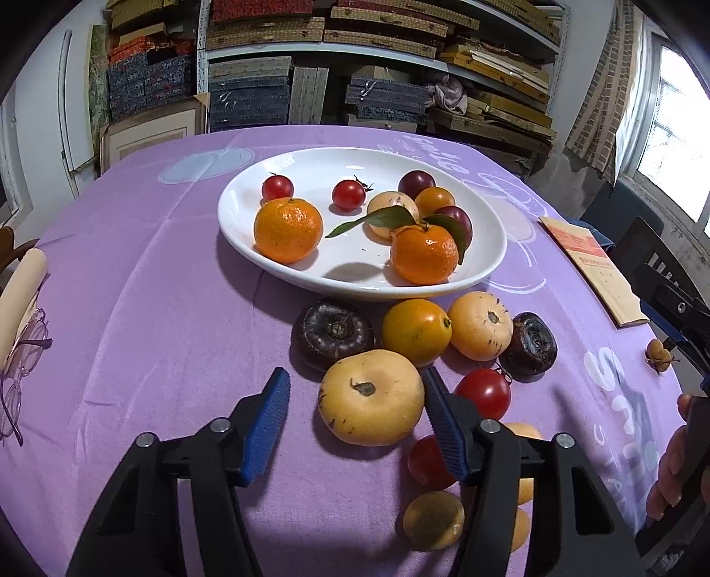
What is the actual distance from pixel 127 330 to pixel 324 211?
0.20 metres

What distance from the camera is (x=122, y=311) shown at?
5.92 inches

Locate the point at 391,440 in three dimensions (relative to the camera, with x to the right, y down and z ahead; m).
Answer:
(0.015, 0.059, 0.105)

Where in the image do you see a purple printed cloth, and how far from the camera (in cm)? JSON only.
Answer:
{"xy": [133, 311], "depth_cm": 15.3}

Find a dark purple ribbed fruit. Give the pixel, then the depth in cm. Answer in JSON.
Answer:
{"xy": [334, 332], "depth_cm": 14.1}

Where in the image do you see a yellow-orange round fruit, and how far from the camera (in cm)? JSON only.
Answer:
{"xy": [416, 331], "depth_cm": 13.3}

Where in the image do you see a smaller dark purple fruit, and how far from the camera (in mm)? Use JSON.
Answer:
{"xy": [530, 340], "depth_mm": 154}

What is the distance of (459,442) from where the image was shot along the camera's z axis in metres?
0.07

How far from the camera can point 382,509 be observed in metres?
0.10

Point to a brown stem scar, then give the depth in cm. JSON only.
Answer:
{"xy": [366, 388], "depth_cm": 10.9}

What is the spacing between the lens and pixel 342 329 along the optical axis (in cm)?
14.3

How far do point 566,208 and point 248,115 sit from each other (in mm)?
1809

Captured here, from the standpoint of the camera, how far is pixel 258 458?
70 mm

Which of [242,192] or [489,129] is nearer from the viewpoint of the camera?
[242,192]

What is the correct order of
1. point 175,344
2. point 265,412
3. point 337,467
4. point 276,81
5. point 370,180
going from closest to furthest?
point 265,412, point 337,467, point 175,344, point 370,180, point 276,81

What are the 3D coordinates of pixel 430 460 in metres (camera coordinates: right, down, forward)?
(0.031, 0.067, 0.099)

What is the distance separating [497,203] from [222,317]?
15.35 inches

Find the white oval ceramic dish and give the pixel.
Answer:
[484, 262]

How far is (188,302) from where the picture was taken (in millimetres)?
166

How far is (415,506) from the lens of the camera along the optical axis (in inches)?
3.52

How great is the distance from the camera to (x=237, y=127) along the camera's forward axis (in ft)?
3.37

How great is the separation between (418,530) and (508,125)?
64.28 inches

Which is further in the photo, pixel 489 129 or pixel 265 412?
pixel 489 129
